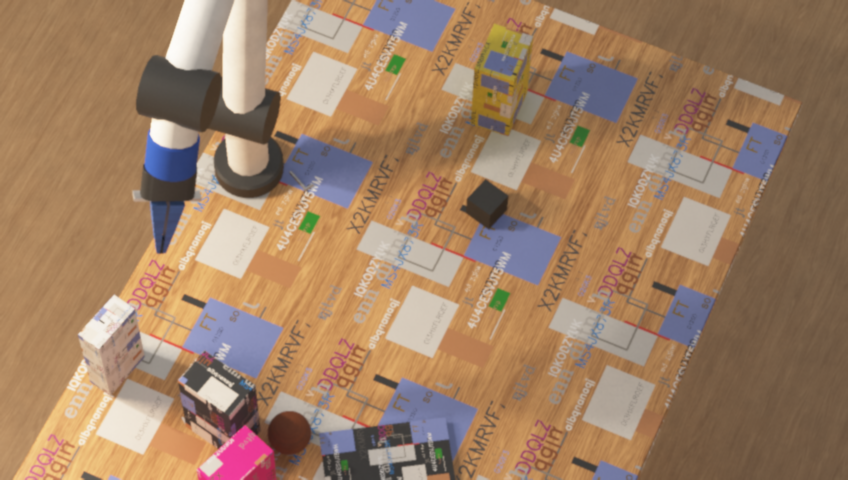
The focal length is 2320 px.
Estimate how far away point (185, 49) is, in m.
3.167
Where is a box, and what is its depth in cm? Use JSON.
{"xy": [217, 400], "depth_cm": 339.1}
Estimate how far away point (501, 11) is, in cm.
393.2
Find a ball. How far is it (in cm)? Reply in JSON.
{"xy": [289, 432], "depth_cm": 348.0}
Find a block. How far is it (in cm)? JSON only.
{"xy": [487, 204], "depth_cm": 369.5}
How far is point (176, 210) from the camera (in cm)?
328.9
